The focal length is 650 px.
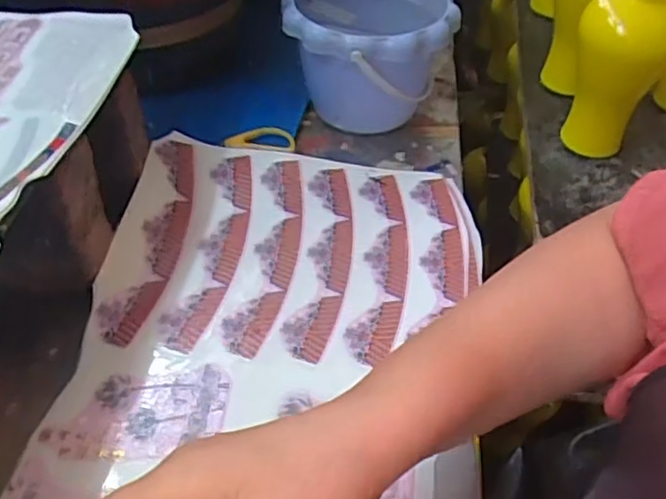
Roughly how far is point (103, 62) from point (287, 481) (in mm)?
339

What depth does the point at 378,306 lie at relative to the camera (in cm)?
48.1

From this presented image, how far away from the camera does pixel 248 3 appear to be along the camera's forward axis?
68.7cm

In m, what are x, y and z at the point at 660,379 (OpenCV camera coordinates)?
(0.147, 0.058, 0.282)

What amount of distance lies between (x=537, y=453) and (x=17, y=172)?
37.8cm

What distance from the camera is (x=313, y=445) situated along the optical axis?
0.254m

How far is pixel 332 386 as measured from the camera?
1.401ft

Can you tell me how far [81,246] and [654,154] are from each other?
26.09 inches

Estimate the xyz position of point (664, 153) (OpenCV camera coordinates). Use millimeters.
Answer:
(410, -119, 782)

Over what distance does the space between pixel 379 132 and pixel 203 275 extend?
0.249 metres

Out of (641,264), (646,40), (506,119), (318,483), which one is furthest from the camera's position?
(506,119)

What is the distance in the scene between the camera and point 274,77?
31.81 inches

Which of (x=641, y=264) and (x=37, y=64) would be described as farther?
(x=37, y=64)

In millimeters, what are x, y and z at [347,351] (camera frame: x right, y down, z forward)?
(10, 72, 448)

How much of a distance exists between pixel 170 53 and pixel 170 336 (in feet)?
1.036

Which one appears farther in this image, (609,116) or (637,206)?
(609,116)

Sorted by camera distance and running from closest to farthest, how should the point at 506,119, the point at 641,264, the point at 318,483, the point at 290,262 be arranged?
1. the point at 318,483
2. the point at 641,264
3. the point at 290,262
4. the point at 506,119

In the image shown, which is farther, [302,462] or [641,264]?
[641,264]

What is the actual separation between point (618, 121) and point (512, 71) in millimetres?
679

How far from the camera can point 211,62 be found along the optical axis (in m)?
0.692

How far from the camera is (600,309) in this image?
0.335 metres

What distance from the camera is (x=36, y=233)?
437 mm

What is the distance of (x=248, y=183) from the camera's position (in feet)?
1.885
